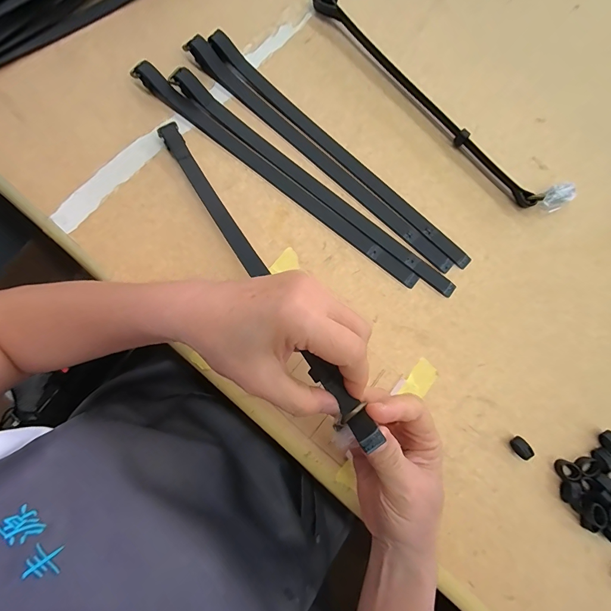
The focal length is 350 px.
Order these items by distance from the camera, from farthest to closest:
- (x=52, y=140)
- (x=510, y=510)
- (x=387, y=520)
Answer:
1. (x=52, y=140)
2. (x=510, y=510)
3. (x=387, y=520)

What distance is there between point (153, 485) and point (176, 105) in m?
0.373

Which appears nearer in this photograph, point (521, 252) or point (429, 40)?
point (521, 252)

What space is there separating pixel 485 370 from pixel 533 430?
2.84 inches

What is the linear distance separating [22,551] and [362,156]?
41.2 cm

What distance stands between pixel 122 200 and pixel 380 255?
0.894 feet

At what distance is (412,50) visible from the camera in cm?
41.7

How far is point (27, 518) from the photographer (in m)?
0.182

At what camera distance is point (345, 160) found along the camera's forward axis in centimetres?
38.9

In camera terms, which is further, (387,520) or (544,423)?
(544,423)

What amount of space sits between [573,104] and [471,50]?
136 mm

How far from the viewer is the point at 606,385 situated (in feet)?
1.175

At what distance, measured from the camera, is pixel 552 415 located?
0.350 metres

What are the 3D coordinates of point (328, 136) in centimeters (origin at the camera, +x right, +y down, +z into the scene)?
(2.5, -18.7, 38.8)

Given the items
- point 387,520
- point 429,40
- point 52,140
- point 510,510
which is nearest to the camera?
point 387,520

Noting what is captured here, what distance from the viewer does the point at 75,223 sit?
35.4 centimetres

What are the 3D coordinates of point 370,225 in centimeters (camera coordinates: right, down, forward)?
(7.0, -8.6, 37.4)

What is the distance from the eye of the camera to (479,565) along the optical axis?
1.046ft

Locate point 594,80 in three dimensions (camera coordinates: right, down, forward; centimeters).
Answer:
(34.9, -27.1, 42.2)

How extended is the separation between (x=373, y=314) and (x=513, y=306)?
15.1 cm

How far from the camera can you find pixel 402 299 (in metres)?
0.361

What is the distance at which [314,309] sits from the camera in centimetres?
20.4
